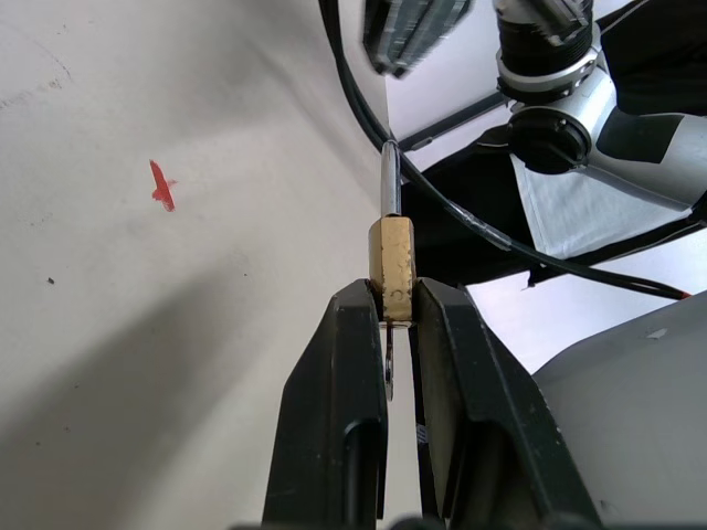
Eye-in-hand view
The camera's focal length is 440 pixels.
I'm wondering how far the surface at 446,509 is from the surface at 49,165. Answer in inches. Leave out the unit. 4.2
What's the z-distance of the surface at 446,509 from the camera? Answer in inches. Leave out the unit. 2.7
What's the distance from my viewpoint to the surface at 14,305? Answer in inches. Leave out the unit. 3.2
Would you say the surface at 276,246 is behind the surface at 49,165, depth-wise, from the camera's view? yes
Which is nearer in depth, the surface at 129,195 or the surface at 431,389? surface at 431,389
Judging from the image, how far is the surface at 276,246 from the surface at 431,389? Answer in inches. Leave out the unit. 3.8
